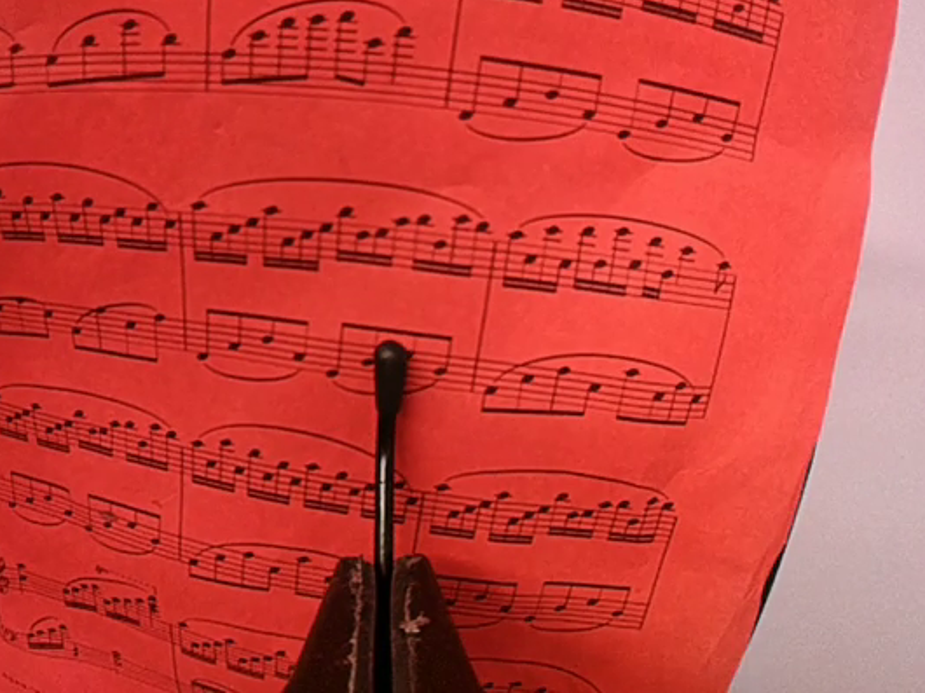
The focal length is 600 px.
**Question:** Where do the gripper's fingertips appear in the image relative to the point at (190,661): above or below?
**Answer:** The gripper's fingertips appear above the point at (190,661) in the image.

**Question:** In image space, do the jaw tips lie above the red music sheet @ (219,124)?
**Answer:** No.

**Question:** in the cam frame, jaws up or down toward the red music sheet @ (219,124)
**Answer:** Seen from the hand camera, aiming at the red music sheet calls for a shift up.

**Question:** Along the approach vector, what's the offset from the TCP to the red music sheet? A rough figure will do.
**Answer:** The approach depth from the fingertips to the red music sheet is about 43 millimetres.

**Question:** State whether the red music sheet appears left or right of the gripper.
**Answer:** In this image, the red music sheet sits on the gripper's left.

